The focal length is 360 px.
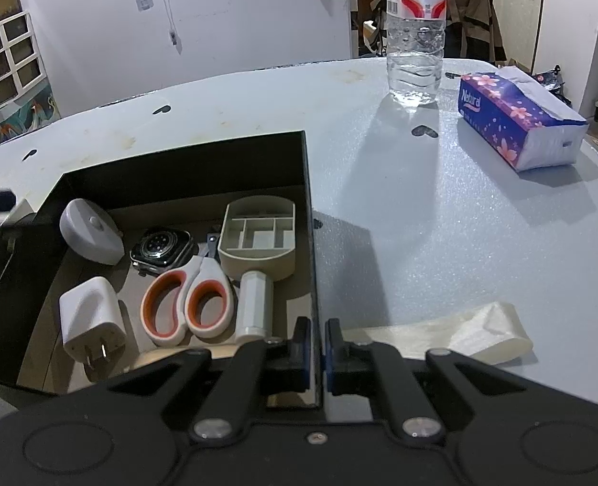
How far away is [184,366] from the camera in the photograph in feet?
0.260

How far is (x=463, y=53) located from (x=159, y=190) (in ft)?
3.915

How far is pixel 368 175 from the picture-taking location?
29.2 cm

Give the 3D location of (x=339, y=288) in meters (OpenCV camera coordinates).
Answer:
(0.025, 0.028, 0.217)

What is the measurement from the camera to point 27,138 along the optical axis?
0.509 meters

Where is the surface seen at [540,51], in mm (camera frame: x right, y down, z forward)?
(1194, -961, 1279)

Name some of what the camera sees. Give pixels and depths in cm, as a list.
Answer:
- black box (189, 165): 23.6 cm

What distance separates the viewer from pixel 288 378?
0.085 meters

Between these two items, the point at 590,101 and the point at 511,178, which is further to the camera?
the point at 590,101

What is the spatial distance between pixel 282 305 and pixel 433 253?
105 mm

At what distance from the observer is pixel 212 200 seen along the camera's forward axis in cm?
25.7

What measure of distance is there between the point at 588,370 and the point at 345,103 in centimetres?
36.4

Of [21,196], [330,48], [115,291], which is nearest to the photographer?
[115,291]

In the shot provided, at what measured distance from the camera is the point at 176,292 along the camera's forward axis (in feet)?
0.745

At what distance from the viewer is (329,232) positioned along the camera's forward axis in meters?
0.251

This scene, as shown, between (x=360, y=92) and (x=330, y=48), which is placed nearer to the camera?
(x=360, y=92)

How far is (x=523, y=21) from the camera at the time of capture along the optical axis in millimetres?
1335

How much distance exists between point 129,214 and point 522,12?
6.784ft
